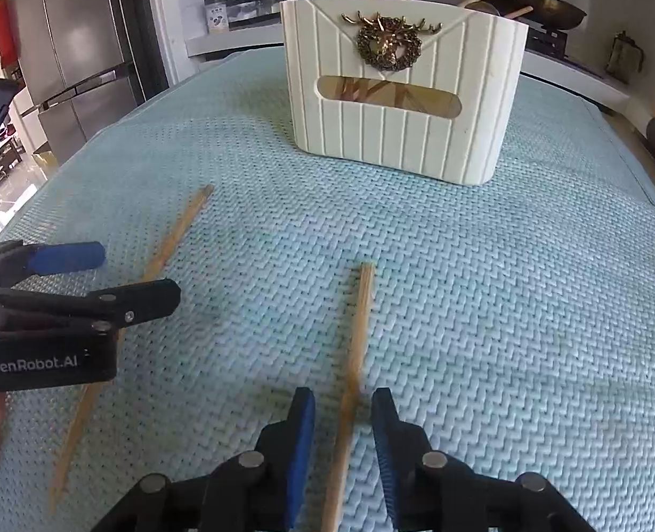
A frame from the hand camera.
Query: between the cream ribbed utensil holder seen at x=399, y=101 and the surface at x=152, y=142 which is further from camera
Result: the surface at x=152, y=142
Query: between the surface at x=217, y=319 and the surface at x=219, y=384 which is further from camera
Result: the surface at x=217, y=319
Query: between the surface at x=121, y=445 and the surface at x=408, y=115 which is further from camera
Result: the surface at x=408, y=115
